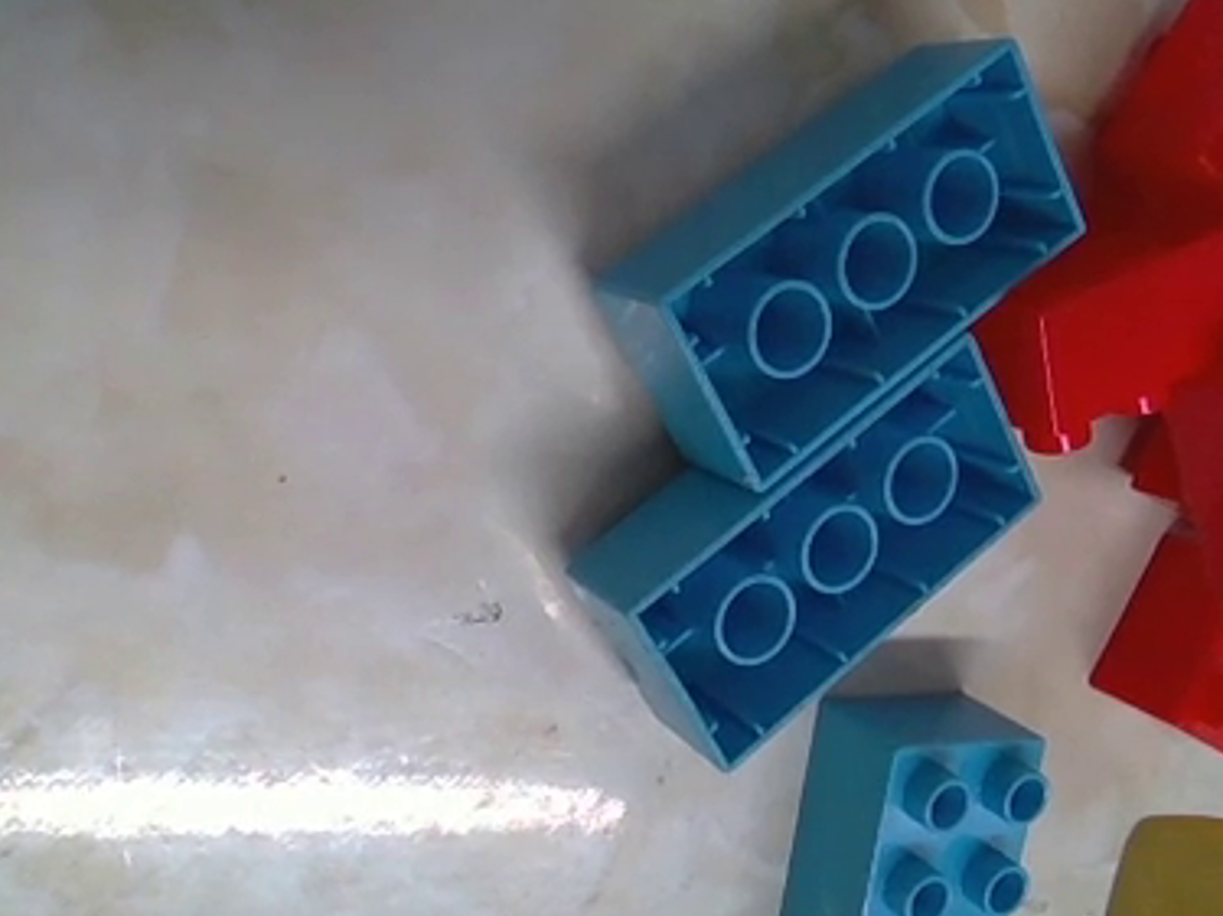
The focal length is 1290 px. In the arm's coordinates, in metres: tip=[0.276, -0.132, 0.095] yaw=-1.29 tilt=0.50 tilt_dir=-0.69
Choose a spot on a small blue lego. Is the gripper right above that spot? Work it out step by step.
Small blue lego: at (924, 783)
Going straight down, the gripper lands at: (215, 555)
Offset right in the picture ≈ 0.103 m
Offset up in the picture ≈ -0.043 m
Picture right, in the arm's axes = (cos(yaw), sin(yaw)) = (cos(-1.29), sin(-1.29)) = (0.277, -0.961)
Picture up, in the arm's axes = (-sin(yaw), cos(yaw)) = (0.961, 0.277)
Move = offset right × picture right + offset up × picture up = 0.103 × (0.277, -0.961) + (-0.043) × (0.961, 0.277) = (-0.013, -0.111) m
New position = tip + move = (0.276, -0.132) + (-0.013, -0.111) = (0.263, -0.243) m
Length of the move = √((-0.013)² + (-0.111)²) = 0.112 m
Lined up (within 0.02 m)? 0.112 ≥ 0.02, so no
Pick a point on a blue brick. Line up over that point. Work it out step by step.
Blue brick: at (787, 301)
Going straight down, the gripper lands at: (215, 555)
Offset right in the picture ≈ 0.073 m
Offset up in the picture ≈ 0.032 m
Picture right, in the arm's axes = (cos(yaw), sin(yaw)) = (cos(-1.29), sin(-1.29)) = (0.277, -0.961)
Picture up, in the arm's axes = (-sin(yaw), cos(yaw)) = (0.961, 0.277)
Move = offset right × picture right + offset up × picture up = 0.073 × (0.277, -0.961) + 0.032 × (0.961, 0.277) = (0.051, -0.061) m
New position = tip + move = (0.276, -0.132) + (0.051, -0.061) = (0.327, -0.193) m
Length of the move = √(0.051² + (-0.061)²) = 0.080 m
Lined up to begin with (within 0.02 m)? 0.080 ≥ 0.02, so no
